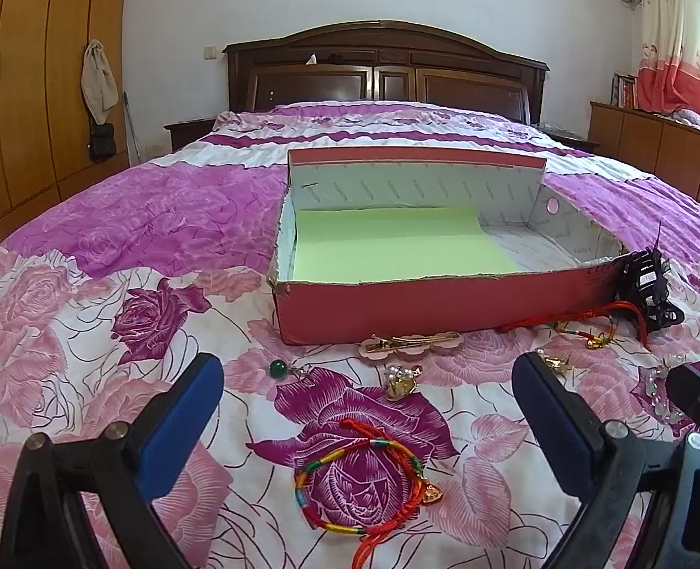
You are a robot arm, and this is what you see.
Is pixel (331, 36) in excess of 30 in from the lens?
Yes

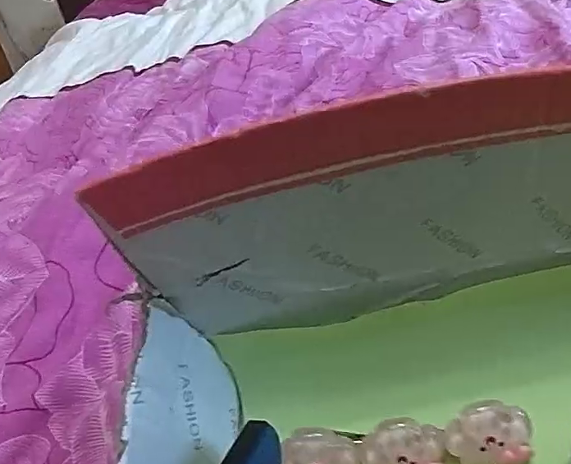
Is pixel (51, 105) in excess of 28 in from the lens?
No

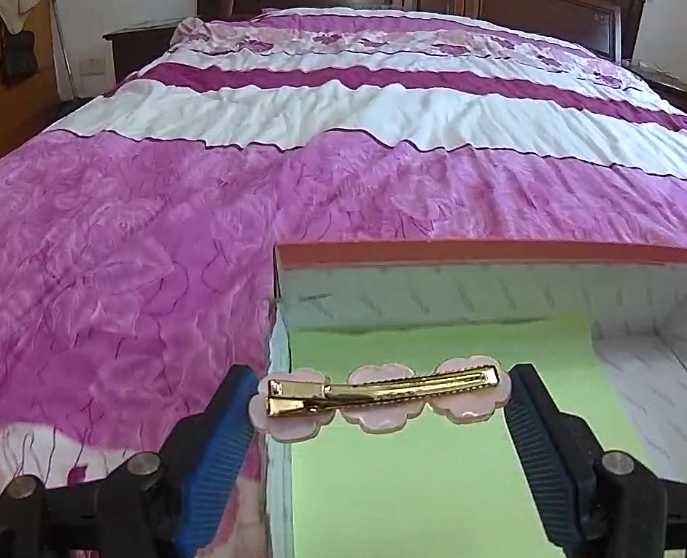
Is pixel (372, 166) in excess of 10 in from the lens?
Yes

